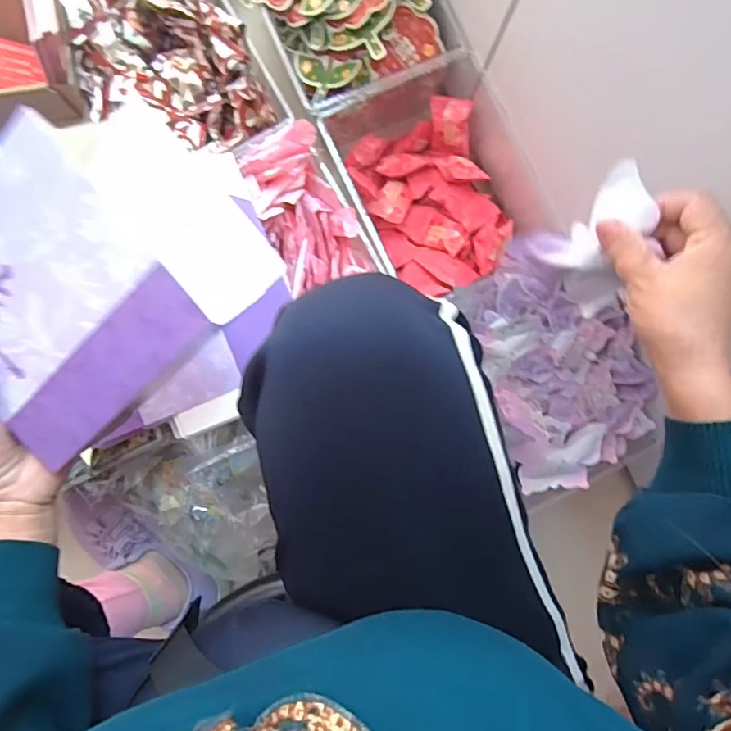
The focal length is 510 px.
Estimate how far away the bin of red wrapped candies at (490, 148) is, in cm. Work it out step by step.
Opposite edges: (447, 52), (528, 232)
Real size: about 24.7 cm
Apparent size = sqrt((528 - 447)^2 + (232 - 52)^2) = 197 px
Depth = focal length * real size / apparent size = 510 * 24.7 / 197 = 63.9 cm
